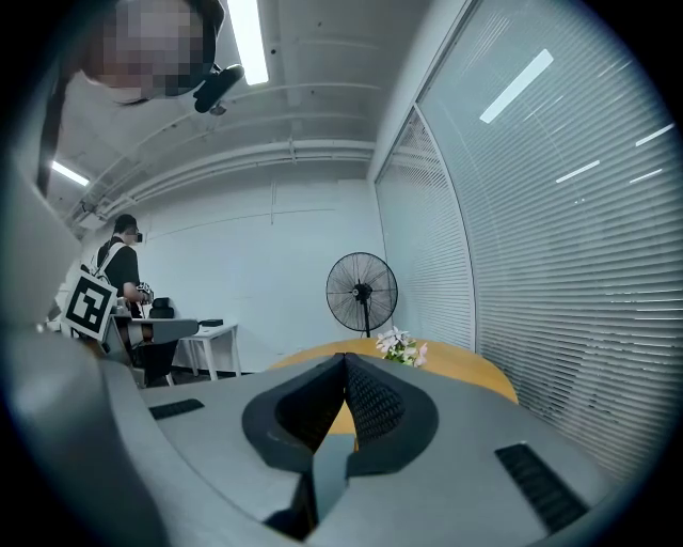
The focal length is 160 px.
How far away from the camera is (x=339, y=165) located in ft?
7.27

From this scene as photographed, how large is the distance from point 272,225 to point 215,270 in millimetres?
984

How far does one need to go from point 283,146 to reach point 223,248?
1485 millimetres

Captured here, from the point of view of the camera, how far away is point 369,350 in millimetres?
830

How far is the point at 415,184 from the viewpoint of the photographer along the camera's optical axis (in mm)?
1098

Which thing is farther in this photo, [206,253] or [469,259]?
[206,253]

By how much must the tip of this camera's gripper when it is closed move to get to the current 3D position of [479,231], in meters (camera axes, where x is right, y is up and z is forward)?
(0.664, 0.254, 0.522)

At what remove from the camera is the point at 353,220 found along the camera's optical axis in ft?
6.89

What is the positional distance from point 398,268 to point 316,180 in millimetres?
1719

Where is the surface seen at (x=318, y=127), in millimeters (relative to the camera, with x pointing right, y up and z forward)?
(-385, 2206, 1939)

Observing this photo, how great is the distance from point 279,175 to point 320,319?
2.12 meters

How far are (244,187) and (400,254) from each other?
2.31 metres

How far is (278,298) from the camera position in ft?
6.14

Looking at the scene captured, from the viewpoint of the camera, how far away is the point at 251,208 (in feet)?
6.40

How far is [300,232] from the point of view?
78.82 inches

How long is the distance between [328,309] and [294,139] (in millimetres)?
2083

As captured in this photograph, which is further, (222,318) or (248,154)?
(222,318)

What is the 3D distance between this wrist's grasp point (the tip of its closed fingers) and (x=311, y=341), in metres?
1.97

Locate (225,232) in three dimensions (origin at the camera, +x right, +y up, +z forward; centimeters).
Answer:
(-160.7, 54.9, 186.7)

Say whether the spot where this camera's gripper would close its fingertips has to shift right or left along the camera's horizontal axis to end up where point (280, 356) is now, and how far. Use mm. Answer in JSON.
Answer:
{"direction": "left", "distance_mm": 788}

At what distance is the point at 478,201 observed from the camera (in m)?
0.60

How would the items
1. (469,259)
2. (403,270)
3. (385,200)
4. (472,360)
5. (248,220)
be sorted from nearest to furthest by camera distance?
1. (472,360)
2. (469,259)
3. (403,270)
4. (385,200)
5. (248,220)

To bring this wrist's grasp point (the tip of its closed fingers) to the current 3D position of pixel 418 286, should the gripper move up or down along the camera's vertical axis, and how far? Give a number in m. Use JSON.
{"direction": "down", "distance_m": 0.058}

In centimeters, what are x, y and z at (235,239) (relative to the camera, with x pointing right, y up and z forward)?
(-143.9, 43.6, 187.5)

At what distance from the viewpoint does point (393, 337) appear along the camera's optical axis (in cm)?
57.4

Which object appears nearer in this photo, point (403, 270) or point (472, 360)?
point (472, 360)

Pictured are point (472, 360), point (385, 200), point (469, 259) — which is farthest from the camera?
point (385, 200)
